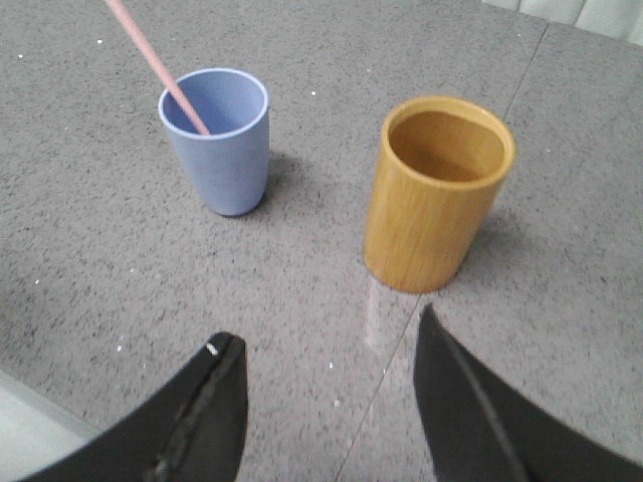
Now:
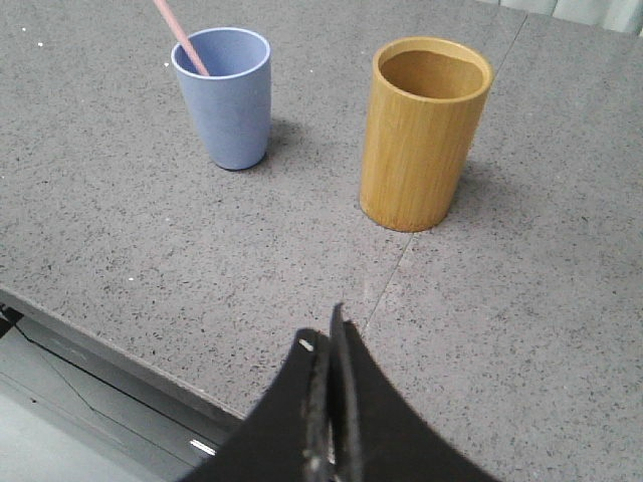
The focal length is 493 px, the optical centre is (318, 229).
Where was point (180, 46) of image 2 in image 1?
[169, 93]
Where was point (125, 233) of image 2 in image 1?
[112, 292]
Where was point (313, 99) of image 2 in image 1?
[315, 128]
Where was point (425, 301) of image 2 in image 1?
hidden
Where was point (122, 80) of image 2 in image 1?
[109, 102]
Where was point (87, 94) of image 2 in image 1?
[72, 120]
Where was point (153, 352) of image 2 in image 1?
hidden
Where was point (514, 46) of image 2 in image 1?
[532, 64]
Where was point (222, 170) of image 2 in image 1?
[217, 215]
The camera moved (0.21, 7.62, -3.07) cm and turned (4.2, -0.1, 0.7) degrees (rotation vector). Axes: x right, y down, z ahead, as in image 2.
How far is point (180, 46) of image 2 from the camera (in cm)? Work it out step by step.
Same point in image 1: (169, 93)
Lens distortion: small
Without the rotation = (169, 93) rotated by (-4.2, 0.1, -0.7) degrees = (171, 133)
Shift in y = 133 - 46 = 87 px
Pixels from centre = 133 - 229 = -96 px
Depth = (focal length * move down - pixels from centre * move ahead) / shift = (493 * 7.62 - (-96) * (-3.07)) / 87 = (3756.66 - 294.72) / 87 = 3461.94 / 87 = 39.8 cm
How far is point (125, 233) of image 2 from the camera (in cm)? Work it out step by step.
Same point in image 1: (112, 292)
Lens distortion: small
Without the rotation = (112, 292) rotated by (-4.2, 0.1, -0.7) degrees = (111, 332)
Shift in y = 332 - 233 = 99 px
Pixels from centre = 332 - 229 = 103 px
Depth = (focal length * move down - pixels from centre * move ahead) / shift = (493 * 7.62 - 103 * (-3.07)) / 99 = (3756.66 - (-316.21)) / 99 = 4072.87 / 99 = 41.1 cm
